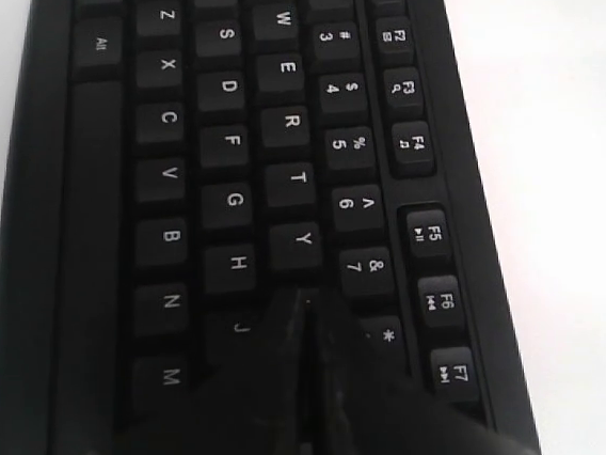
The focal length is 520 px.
Operator: Given 5 in, is pixel (x=181, y=75) nearer the camera than that?
1) No 2) Yes
Robot: 1) No
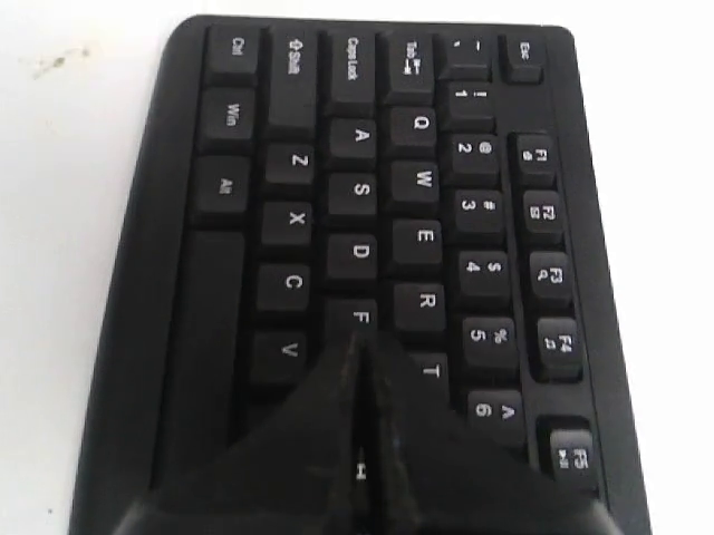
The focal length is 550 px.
Operator: Given 10 in, is pixel (x=512, y=55) nearer the camera than that?
1) Yes 2) No
Robot: 1) Yes
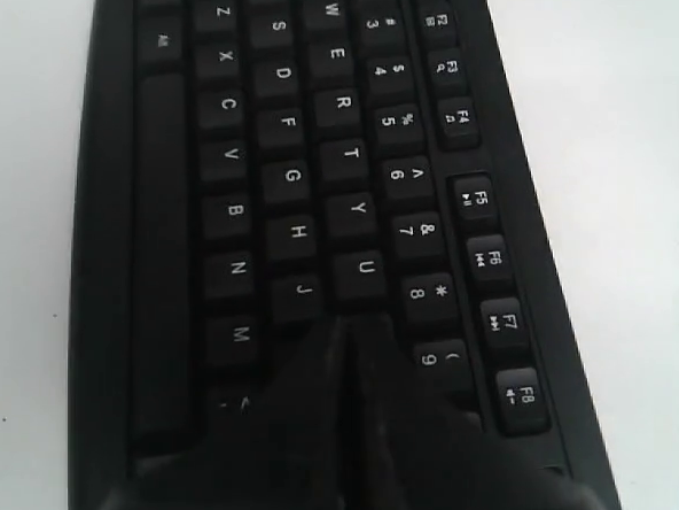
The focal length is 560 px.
Operator: Given 3.5 in, is pixel (x=194, y=92) nearer the camera than that?
1) No 2) Yes
Robot: 1) No
